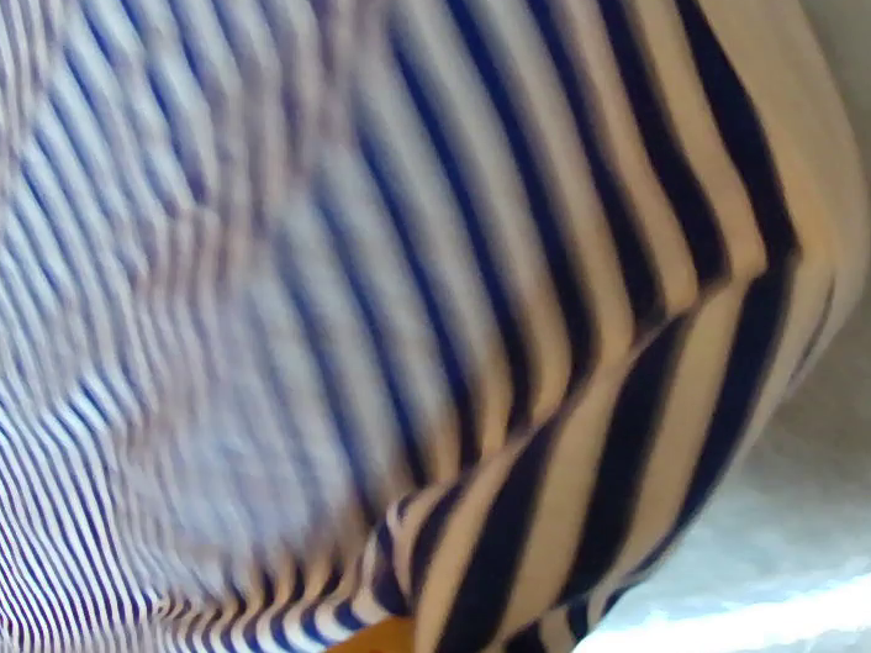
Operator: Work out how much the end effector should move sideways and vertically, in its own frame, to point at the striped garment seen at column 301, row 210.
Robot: left: 0.8 in, up: 1.0 in
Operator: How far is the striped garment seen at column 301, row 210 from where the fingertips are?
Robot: approx 2.6 in
